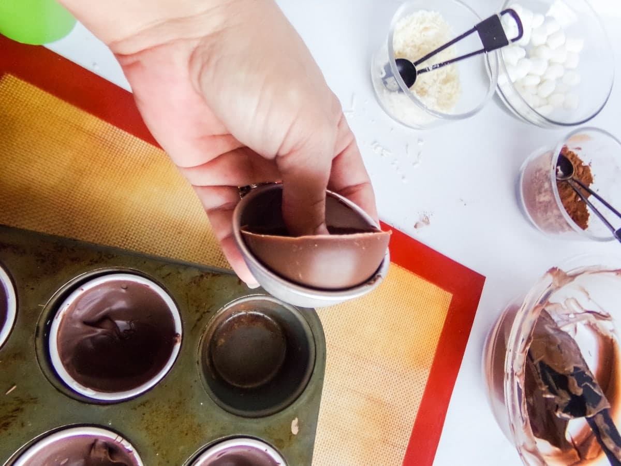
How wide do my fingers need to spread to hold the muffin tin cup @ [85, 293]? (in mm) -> The real width of the muffin tin cup @ [85, 293] is roughly 70 mm.
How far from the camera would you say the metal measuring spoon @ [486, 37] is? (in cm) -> The metal measuring spoon @ [486, 37] is at a depth of 38.8 cm.
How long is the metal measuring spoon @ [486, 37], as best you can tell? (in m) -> The real-world length of the metal measuring spoon @ [486, 37] comes to approximately 0.093 m.
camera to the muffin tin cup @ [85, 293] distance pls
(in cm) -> The muffin tin cup @ [85, 293] appears at a camera distance of 32.8 cm.
